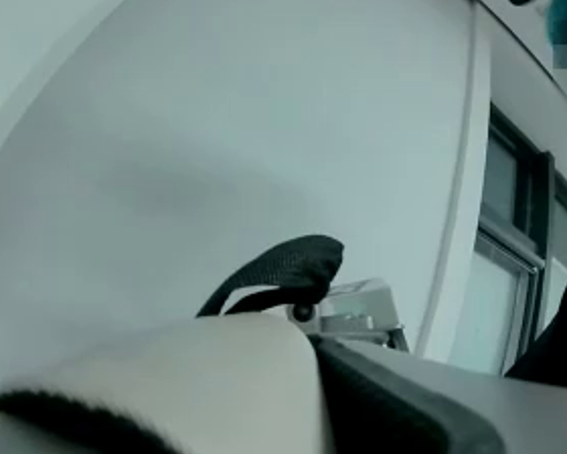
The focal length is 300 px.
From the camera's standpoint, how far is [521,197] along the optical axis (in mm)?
1516

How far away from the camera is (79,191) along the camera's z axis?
489mm

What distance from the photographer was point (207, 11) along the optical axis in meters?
0.601

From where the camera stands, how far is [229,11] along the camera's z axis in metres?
0.619

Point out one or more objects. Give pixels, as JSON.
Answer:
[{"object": "cream strap", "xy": [203, 426]}]

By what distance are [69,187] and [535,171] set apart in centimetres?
218.7

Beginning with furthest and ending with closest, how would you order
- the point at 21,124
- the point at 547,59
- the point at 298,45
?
the point at 547,59 > the point at 298,45 > the point at 21,124

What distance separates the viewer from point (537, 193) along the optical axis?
1.457 meters

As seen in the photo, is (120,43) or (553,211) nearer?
(120,43)

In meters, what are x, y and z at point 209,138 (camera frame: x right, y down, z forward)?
(-0.146, -0.170, 0.575)

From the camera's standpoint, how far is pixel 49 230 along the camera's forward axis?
1.527 feet

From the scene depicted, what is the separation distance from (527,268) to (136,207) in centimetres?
168.7

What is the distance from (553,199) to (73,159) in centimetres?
214.4

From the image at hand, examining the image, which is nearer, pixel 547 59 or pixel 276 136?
pixel 276 136

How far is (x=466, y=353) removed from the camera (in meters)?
1.139

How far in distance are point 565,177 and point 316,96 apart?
6.759 ft

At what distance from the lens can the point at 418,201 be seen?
28.67 inches

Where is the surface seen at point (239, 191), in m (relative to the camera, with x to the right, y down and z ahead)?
(-0.084, -0.068, 0.583)
